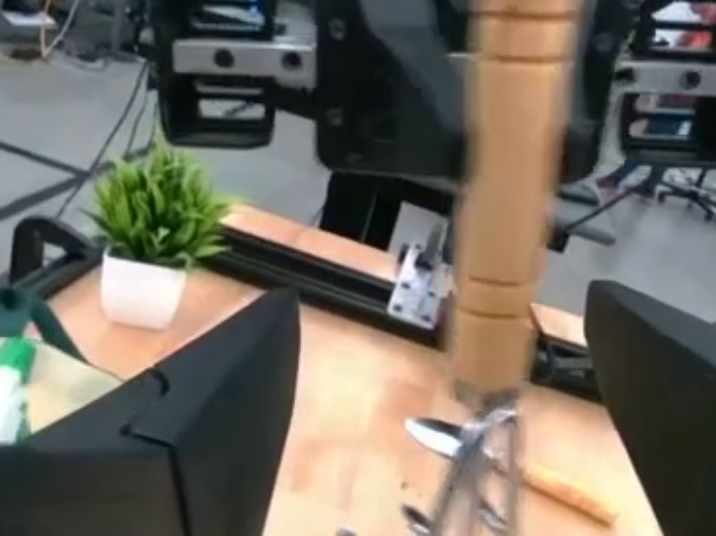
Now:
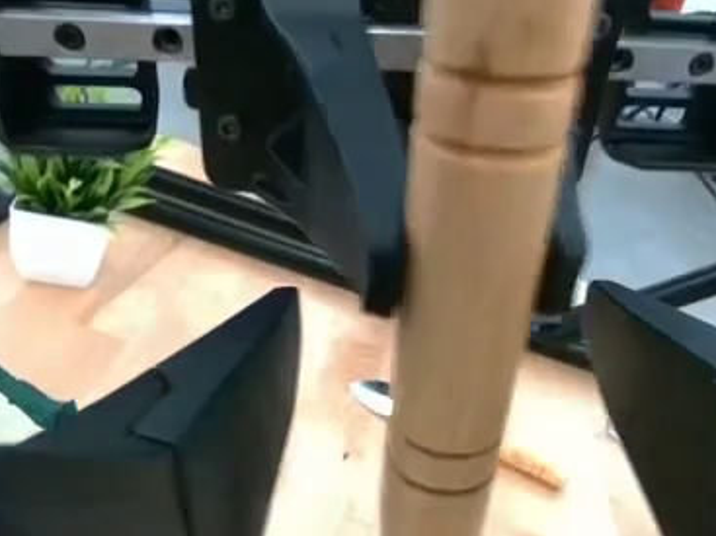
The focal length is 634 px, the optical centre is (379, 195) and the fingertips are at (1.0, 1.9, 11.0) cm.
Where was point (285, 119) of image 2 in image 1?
[376, 114]
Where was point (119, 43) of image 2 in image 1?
[258, 64]
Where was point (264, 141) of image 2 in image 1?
[359, 129]
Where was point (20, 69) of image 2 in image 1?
[182, 86]
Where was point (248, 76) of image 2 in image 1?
[352, 80]
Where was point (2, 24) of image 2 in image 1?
[179, 49]
